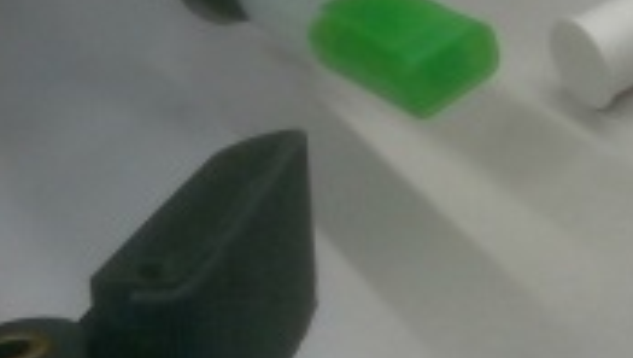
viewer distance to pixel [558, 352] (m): 0.163
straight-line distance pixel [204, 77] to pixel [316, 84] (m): 0.040
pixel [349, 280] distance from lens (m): 0.195
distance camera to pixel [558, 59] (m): 0.212
